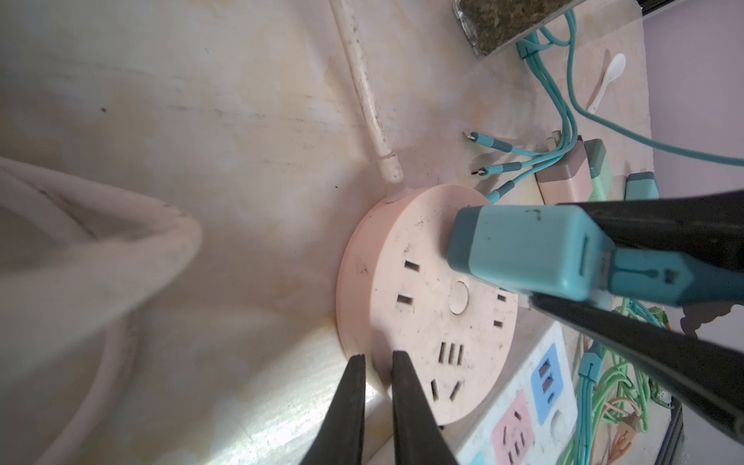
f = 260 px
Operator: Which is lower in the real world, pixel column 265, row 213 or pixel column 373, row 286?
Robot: It's pixel column 265, row 213.
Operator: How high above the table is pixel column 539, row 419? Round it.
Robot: It's 3 centimetres up.
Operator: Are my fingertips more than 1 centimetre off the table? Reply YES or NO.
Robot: YES
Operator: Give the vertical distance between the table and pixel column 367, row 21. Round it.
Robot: It's 0 centimetres up.
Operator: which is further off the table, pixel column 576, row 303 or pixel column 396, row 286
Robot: Pixel column 576, row 303 is higher.
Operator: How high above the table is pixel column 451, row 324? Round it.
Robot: Its height is 3 centimetres.
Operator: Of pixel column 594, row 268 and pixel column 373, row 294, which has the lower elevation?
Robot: Pixel column 373, row 294 is lower.
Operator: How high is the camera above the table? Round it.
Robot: The camera is at 11 centimetres.
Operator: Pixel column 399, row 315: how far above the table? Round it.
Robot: It's 3 centimetres up.
